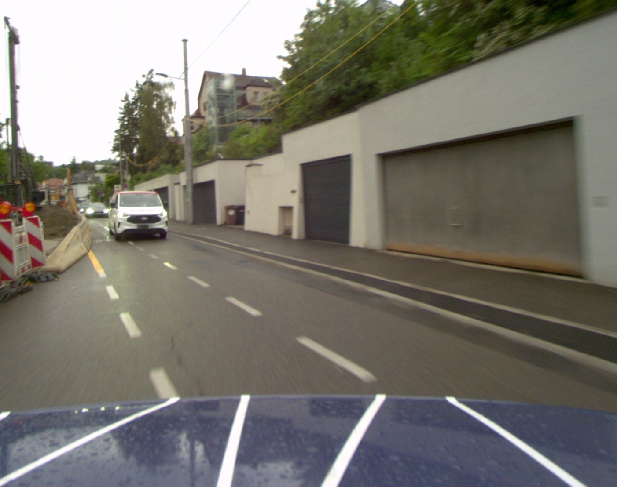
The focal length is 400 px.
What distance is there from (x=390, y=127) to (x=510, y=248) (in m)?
3.48

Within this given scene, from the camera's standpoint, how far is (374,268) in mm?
8409

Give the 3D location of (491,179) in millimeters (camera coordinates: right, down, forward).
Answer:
(3016, -1127, 7281)

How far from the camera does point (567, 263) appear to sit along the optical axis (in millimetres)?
6390

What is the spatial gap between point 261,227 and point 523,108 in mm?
9937

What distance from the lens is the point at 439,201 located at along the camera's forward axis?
327 inches

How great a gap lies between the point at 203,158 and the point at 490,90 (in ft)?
120

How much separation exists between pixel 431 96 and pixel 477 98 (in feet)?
3.23

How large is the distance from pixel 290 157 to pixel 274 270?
17.6 ft

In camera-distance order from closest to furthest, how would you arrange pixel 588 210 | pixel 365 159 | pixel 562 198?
pixel 588 210 → pixel 562 198 → pixel 365 159

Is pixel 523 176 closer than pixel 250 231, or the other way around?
pixel 523 176

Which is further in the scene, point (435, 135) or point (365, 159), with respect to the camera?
point (365, 159)

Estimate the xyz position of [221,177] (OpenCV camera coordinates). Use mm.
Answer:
(-4274, -3148, 18610)

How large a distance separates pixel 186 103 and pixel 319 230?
13226 mm

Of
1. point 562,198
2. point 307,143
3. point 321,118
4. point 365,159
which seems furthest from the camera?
point 321,118

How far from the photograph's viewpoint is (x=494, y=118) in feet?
22.3

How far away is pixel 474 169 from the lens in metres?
7.49

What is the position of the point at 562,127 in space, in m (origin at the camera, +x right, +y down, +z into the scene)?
(3.45, -1.65, 6.03)

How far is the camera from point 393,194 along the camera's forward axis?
369 inches

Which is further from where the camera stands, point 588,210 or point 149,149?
point 149,149

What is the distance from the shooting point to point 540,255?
22.1 ft

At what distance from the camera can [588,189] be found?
5928mm

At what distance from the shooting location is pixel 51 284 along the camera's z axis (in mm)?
7361
